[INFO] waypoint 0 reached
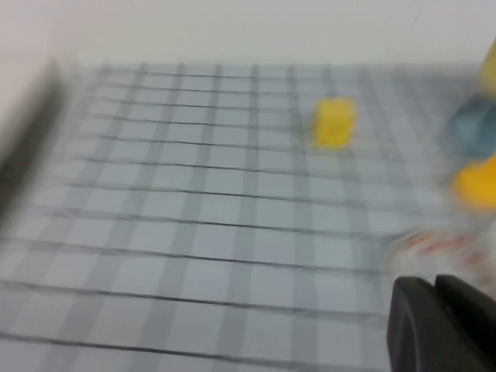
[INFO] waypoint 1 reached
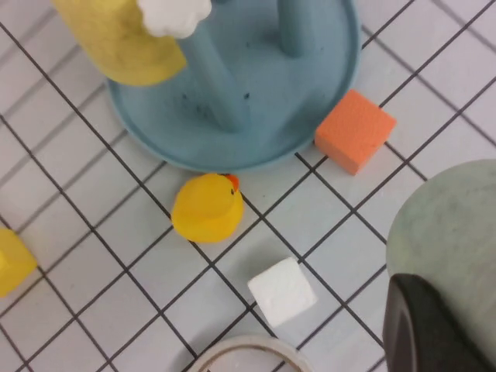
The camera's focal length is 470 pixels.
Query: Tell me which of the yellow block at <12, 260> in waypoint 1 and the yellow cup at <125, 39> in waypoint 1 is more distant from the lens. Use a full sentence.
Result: From the camera's viewpoint, the farther of the yellow block at <12, 260> in waypoint 1 and the yellow cup at <125, 39> in waypoint 1 is the yellow block.
